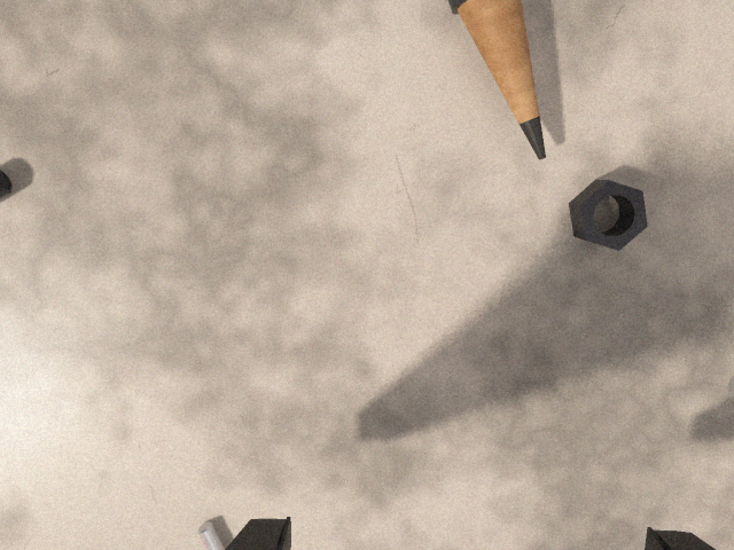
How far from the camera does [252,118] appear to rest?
114 millimetres

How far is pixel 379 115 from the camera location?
114mm

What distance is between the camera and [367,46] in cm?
11.1

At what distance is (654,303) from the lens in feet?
0.40

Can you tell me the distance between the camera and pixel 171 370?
125mm

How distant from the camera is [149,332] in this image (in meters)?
0.12

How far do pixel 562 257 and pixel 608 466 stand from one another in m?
0.05

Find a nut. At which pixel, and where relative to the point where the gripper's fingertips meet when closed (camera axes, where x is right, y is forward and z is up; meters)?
(626, 218), offset (0.035, 0.009, 0.063)

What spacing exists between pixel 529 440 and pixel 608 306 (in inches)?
1.42

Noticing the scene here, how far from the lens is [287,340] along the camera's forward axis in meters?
0.12

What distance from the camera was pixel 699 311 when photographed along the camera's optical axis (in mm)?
122

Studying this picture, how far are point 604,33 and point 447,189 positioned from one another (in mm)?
44

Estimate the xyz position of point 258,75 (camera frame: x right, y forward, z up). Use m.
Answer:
(-0.022, 0.112, 0.041)

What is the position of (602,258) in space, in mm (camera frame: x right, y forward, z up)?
(52, 120, 4)

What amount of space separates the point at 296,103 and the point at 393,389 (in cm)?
6.7
